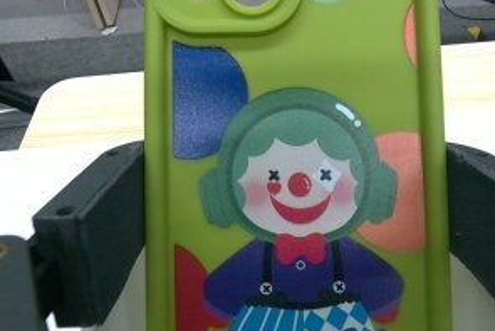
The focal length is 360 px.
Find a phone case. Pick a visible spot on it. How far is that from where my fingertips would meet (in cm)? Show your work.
Where the fingertips would meet: at (294, 157), depth ≈ 11.2 cm
Phone case: at (297, 237), depth ≈ 8.5 cm
Forward = object depth - fingertip depth = 8.5 - 11.2 = -2.7 cm
Right of the fingertips ≈ -0.2 cm
Down from the fingertips ≈ 1.7 cm
Straight-line distance = sqrt(forward^2 + right^2 + down^2) = sqrt((-2.7)^2 + (-0.2)^2 + 1.7^2) = 3.2 cm
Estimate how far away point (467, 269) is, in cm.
8.1
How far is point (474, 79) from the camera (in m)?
0.297
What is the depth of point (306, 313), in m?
0.085
